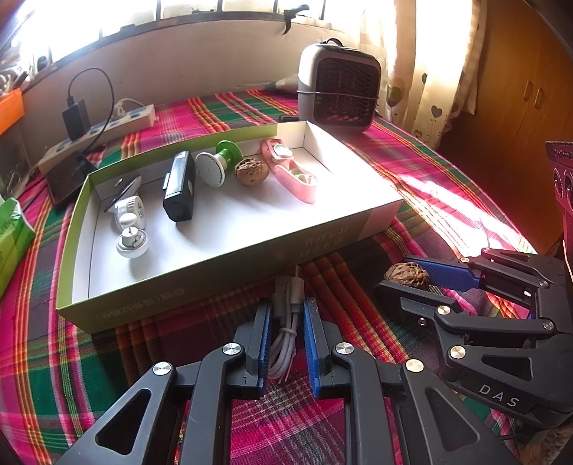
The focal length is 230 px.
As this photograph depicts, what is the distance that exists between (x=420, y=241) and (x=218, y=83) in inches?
21.11

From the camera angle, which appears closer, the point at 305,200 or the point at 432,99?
the point at 305,200

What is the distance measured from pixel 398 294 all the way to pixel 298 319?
0.190 ft

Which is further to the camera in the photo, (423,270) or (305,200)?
(305,200)

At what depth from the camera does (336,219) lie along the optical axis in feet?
0.425

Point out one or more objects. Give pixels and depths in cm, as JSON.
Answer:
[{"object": "heater", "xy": [339, 87], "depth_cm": 24.9}, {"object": "plaid cloth", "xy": [416, 172], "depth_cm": 26.2}, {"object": "power strip", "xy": [121, 126], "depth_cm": 27.5}, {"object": "box", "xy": [227, 269], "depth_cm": 11.5}]

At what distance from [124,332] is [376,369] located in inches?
5.35

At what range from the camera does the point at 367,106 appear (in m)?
0.274

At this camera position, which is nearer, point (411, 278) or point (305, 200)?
point (411, 278)

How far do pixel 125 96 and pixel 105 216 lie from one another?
0.397m

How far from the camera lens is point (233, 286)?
13.0 cm

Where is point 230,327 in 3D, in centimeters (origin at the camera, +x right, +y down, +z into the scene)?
(-3.2, 5.3, 11.7)

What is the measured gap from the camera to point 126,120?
279mm

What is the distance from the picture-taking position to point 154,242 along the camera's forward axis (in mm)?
149

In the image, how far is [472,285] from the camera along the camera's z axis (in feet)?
0.348

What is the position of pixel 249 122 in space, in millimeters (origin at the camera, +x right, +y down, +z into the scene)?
(-53, -162, 306)

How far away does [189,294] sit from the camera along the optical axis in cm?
11.5

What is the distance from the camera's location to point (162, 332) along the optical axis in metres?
0.108
